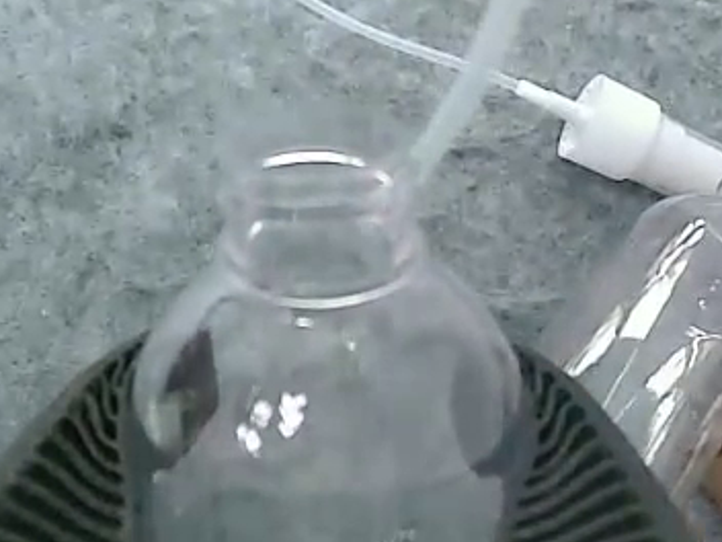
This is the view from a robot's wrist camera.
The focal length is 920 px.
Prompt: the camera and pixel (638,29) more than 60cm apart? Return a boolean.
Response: false

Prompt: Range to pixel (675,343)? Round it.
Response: Depth: 22cm.

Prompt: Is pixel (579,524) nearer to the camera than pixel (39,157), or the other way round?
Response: Pixel (579,524) is nearer.

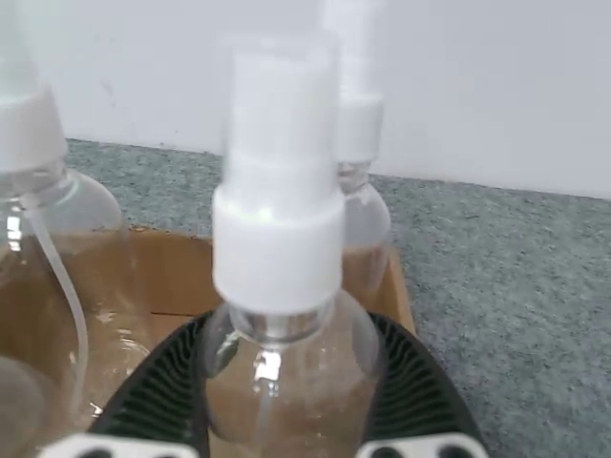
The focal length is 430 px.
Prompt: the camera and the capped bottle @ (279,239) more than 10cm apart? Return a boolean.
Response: false

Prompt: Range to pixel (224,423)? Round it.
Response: Depth: 9cm.

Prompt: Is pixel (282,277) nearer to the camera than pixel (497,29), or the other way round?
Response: Pixel (282,277) is nearer.

